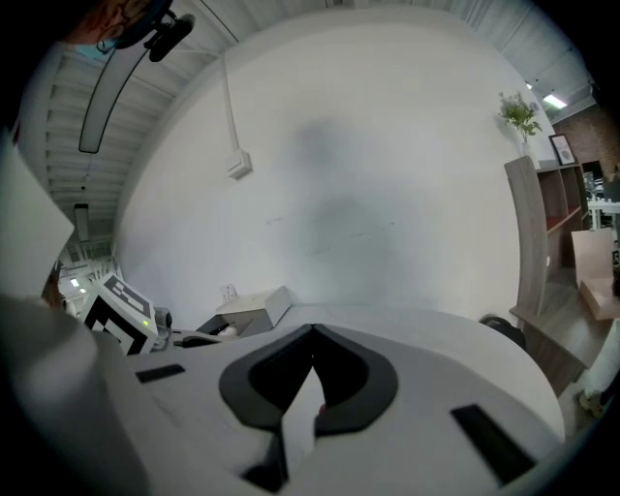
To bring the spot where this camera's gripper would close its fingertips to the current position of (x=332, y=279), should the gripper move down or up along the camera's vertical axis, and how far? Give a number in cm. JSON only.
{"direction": "down", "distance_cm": 4.3}

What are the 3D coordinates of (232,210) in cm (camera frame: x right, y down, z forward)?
(-31.5, -15.7, 53.4)

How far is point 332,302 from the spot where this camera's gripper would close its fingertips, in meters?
0.399

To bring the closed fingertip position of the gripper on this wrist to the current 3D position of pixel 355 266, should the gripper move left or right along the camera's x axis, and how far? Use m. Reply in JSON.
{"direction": "right", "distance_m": 0.142}

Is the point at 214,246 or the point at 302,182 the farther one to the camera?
the point at 214,246

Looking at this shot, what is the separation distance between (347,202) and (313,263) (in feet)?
0.718

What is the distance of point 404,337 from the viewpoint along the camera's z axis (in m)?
0.210

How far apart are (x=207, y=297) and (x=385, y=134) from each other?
3.386 feet

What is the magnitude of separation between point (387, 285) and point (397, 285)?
0.034 m

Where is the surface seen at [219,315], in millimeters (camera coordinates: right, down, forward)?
(-336, 238, 455)

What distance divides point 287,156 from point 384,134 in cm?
32.7

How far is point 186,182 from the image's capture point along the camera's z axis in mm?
595

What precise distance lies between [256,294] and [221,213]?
0.366 meters

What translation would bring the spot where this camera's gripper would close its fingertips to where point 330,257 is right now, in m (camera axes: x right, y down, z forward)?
(0.067, -0.030, 0.355)

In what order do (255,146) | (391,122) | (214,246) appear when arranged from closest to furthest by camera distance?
1. (391,122)
2. (255,146)
3. (214,246)

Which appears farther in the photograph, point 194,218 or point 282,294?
point 194,218

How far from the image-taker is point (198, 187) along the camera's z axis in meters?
0.573

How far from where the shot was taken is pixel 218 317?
448 mm

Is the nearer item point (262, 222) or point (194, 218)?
point (262, 222)

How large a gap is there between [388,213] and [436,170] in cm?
21.5

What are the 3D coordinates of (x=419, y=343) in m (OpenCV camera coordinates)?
(0.176, 0.152, 0.182)

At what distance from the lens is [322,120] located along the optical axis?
402 millimetres

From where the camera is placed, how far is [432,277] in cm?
38.1

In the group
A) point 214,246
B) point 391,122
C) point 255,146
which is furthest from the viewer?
point 214,246

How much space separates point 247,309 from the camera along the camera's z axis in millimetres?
411

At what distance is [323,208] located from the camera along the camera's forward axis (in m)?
0.447

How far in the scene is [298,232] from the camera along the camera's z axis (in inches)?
18.80
